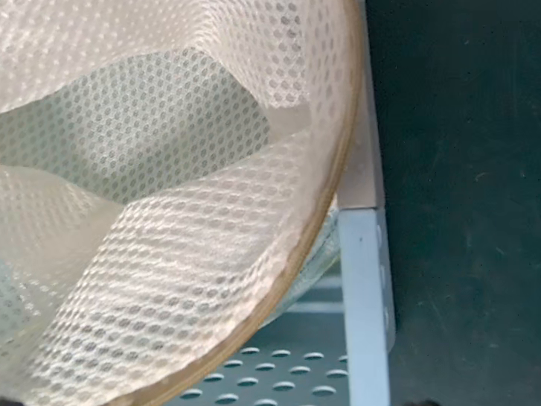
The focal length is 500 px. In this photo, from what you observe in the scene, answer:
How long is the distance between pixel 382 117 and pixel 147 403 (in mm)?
150

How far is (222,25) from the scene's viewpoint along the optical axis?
0.170 m

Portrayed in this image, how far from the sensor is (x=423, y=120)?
0.227 m

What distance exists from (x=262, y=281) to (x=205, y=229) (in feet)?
0.090

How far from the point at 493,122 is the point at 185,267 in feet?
0.454

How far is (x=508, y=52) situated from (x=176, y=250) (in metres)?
0.154

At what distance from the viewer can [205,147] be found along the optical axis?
9.49 inches

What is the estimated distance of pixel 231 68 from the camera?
0.177 m

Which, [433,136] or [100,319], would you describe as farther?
[433,136]

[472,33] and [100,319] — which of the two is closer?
[100,319]

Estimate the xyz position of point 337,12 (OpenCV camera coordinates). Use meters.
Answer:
(0.018, -0.049, 0.135)

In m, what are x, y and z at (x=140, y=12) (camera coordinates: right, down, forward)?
(-0.046, -0.062, 0.165)

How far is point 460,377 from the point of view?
8.75 inches

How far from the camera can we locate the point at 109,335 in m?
0.162

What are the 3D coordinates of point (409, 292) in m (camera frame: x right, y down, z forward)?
(0.058, 0.034, 0.229)

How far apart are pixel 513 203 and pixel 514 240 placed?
1.4 centimetres

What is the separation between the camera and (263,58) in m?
0.165

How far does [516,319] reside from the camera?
21.4cm

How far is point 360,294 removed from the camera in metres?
0.154

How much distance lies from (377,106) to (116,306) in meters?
0.141
